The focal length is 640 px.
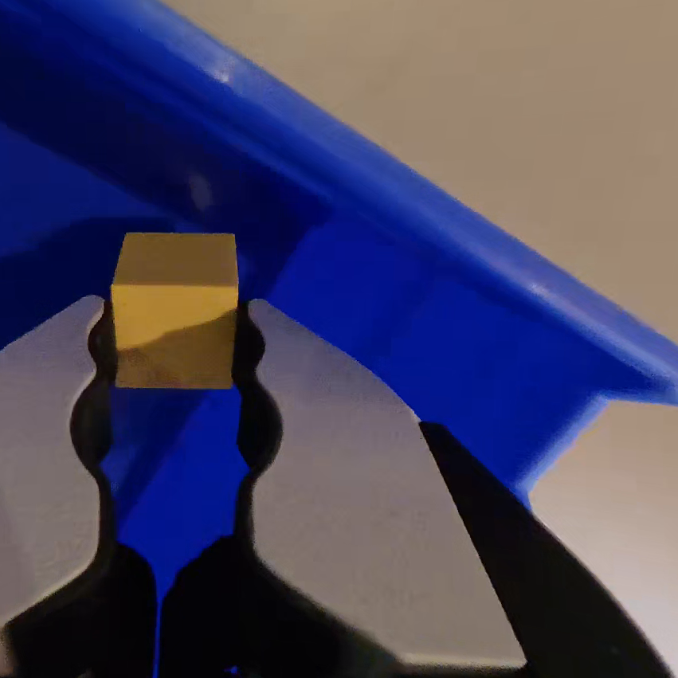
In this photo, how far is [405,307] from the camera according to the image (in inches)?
5.62

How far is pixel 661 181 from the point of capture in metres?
0.22

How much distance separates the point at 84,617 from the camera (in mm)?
66

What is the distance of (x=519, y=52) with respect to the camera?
0.18 metres

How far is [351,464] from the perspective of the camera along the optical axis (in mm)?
90
